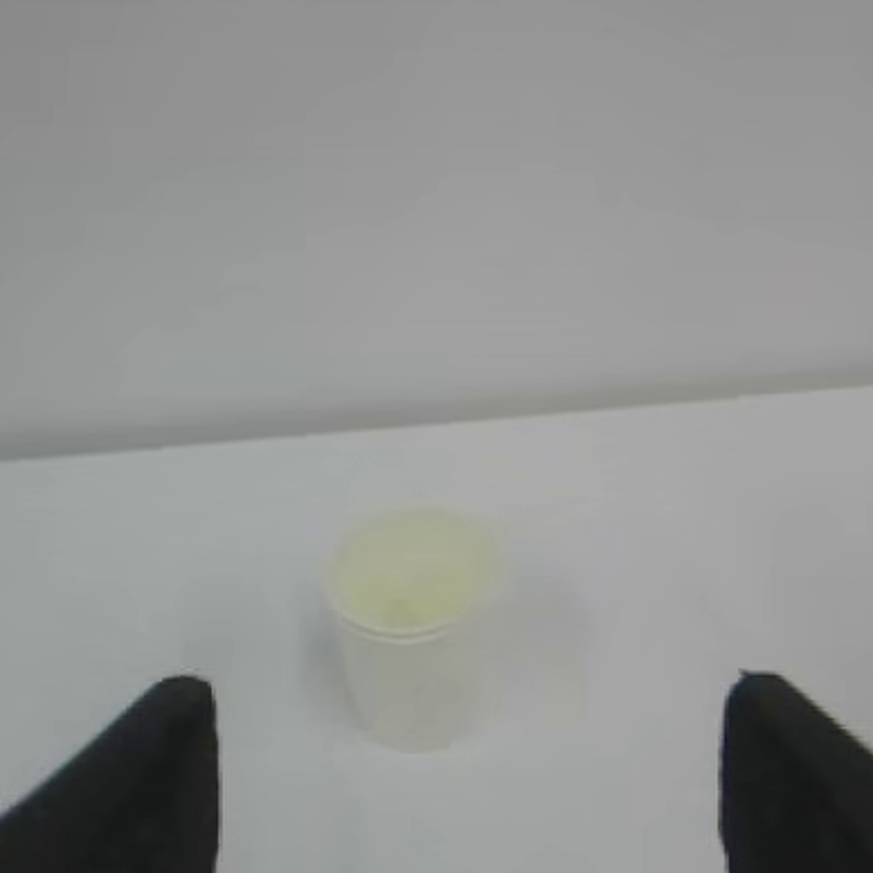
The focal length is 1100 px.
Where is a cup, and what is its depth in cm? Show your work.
Pixel: (412, 574)
Edges: (382, 742), (428, 510)
Size in the image = sqrt((428 - 382)^2 + (742 - 510)^2) = 237 px
Physical size ≈ 9.8 cm
Depth = focal length * physical size / size in the image = 1100 * 9.8 / 237 = 45.5 cm
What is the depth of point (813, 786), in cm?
9.3
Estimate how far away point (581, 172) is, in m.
0.582
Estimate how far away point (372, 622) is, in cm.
41.0
